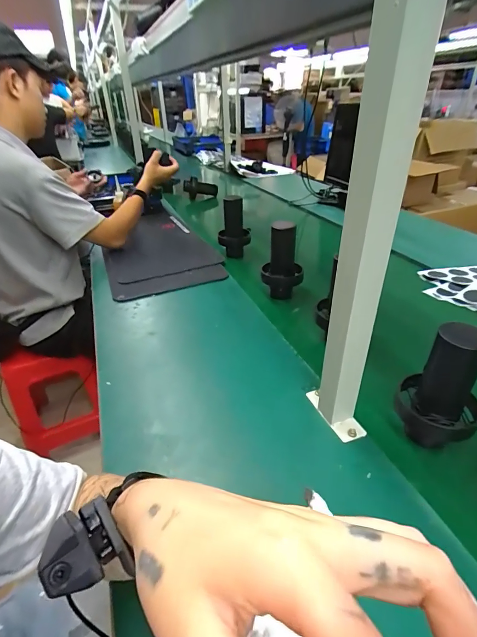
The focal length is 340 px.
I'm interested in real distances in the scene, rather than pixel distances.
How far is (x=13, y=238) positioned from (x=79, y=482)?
0.80m

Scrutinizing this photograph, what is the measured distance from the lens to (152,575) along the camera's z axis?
138mm

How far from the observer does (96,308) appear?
2.481 ft

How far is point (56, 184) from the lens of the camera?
846 mm

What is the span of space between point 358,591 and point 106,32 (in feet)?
7.93

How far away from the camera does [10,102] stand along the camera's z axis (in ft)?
2.61

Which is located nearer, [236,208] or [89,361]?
[236,208]

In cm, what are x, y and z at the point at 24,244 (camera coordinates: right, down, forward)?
(-56.6, -19.5, 90.1)

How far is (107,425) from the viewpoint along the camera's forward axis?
528 mm

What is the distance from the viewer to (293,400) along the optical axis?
1.819 feet

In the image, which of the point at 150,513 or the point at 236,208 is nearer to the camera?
the point at 150,513

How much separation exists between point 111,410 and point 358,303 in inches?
16.00

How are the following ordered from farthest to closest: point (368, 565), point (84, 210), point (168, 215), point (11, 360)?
point (168, 215)
point (11, 360)
point (84, 210)
point (368, 565)

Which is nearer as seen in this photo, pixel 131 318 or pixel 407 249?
pixel 131 318

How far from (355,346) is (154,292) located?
552 millimetres

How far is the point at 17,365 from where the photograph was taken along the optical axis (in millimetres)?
1059

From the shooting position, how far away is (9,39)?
2.450 feet

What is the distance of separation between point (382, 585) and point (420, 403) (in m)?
0.38

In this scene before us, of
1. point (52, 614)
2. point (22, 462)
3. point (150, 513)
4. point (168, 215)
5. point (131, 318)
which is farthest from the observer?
point (168, 215)

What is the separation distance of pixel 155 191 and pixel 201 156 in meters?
1.13

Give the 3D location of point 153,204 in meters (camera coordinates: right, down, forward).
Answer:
(-0.341, -0.458, 1.363)

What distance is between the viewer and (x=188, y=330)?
731 millimetres

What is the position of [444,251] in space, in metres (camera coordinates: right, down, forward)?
(0.667, -0.216, 1.103)
